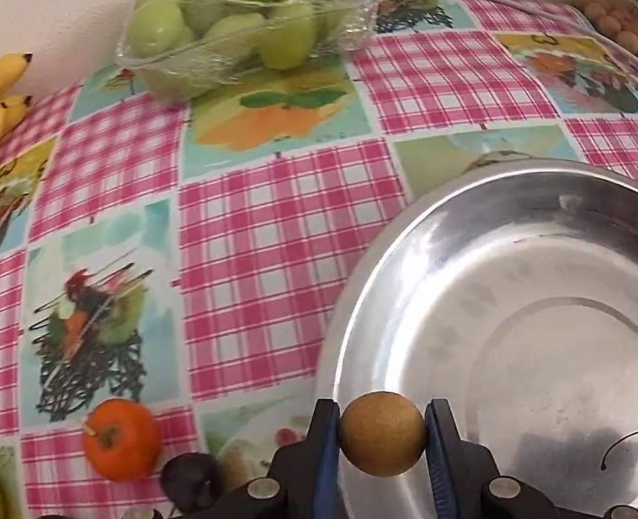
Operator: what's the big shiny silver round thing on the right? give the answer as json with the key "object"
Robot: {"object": "metal bowl"}
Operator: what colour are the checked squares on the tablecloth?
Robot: they're pink and white.
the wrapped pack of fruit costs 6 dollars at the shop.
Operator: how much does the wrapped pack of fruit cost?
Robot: it costs 6 dollars.
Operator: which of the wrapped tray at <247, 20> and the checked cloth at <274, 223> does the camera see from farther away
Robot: The wrapped tray
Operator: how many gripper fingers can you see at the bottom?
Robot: there are two gripper fingers.
